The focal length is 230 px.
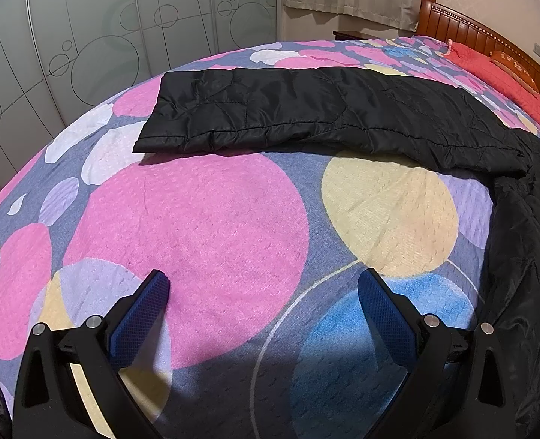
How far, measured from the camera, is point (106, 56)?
3.169ft

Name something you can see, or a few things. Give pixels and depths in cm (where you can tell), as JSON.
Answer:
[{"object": "red pillow", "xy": [489, 64]}, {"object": "bedspread", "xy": [208, 221], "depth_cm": 12.5}]

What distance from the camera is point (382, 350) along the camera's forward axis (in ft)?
0.276

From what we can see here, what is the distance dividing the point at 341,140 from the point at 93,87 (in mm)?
1780

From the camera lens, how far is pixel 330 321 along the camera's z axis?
9.4cm

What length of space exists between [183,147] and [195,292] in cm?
10.3

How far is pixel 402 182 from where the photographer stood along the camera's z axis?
145 millimetres

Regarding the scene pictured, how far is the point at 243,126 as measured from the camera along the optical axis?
0.157 m

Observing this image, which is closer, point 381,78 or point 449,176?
point 449,176

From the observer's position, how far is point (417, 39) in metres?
0.893

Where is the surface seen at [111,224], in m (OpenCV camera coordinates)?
(-0.101, 0.005, 0.122)

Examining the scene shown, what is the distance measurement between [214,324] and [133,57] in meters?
1.840

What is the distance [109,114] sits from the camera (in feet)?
0.699

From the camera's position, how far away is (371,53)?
16.52 inches

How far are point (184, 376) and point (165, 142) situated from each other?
14.8cm

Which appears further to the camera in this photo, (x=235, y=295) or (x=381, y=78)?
(x=381, y=78)

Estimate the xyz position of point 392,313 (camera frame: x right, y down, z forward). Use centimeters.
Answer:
(4.7, 3.6, 7.4)

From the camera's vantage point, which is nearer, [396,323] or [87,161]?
[396,323]
